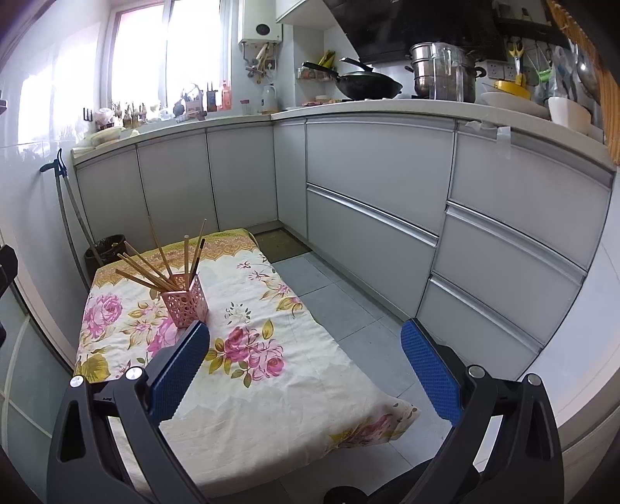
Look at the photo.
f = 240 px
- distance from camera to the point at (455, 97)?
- 47.7 centimetres
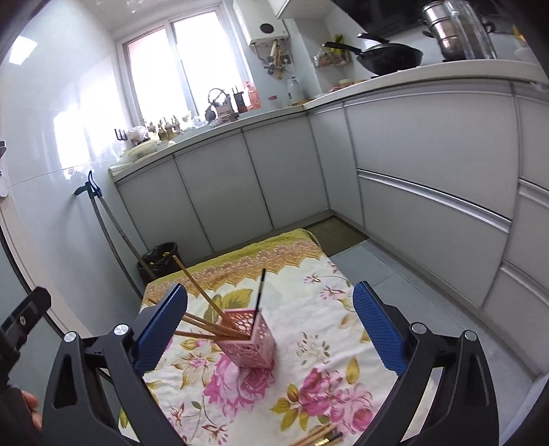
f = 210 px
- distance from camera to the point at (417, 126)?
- 46.3 centimetres
